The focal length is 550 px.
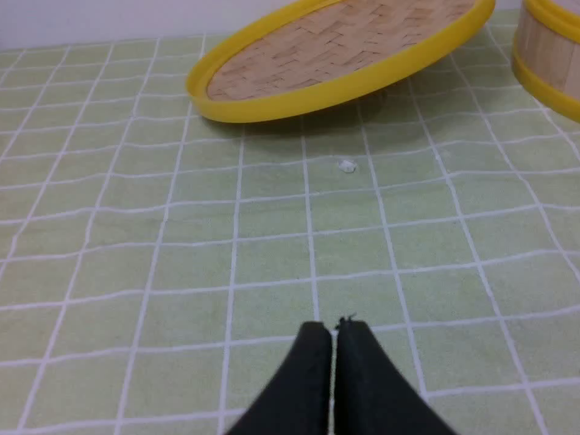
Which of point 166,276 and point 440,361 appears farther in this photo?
point 166,276

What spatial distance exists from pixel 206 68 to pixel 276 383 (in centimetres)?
45.4

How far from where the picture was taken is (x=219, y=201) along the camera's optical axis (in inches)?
14.97

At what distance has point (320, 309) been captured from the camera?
0.30m

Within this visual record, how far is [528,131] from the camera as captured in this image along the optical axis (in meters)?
0.41

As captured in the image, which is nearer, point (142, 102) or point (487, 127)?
point (487, 127)

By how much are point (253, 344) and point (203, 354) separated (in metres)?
0.03

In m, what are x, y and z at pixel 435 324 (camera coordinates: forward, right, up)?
(0.284, 0.076, -0.056)

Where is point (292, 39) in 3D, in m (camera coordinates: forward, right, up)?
(0.546, 0.002, 0.176)

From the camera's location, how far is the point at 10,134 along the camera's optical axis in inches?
18.57

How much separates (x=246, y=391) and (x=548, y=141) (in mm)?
281

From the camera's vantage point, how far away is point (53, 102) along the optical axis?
1.669 ft

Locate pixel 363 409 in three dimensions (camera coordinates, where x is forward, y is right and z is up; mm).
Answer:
(80, 11, -28)

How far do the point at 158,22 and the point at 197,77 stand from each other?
14.4 cm

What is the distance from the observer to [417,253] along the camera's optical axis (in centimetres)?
32.3

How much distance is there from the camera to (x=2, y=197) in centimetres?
40.5

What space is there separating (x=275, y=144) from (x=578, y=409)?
27.4 cm

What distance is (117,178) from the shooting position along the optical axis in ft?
1.35

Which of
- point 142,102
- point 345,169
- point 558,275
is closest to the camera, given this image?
point 558,275

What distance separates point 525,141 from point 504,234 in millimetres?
106

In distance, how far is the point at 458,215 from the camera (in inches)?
13.52

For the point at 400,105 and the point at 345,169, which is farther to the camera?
the point at 400,105

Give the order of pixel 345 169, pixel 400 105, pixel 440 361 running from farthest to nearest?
pixel 400 105, pixel 345 169, pixel 440 361
